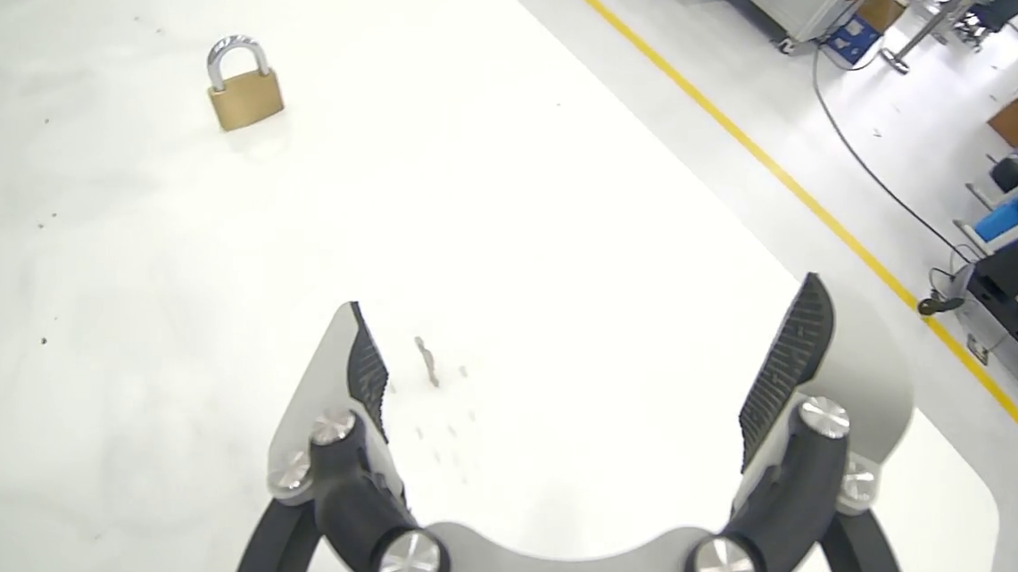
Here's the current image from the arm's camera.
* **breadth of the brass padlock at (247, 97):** 4.3cm.
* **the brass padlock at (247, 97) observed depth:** 28.6cm.
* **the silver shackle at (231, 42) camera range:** 26.2cm.
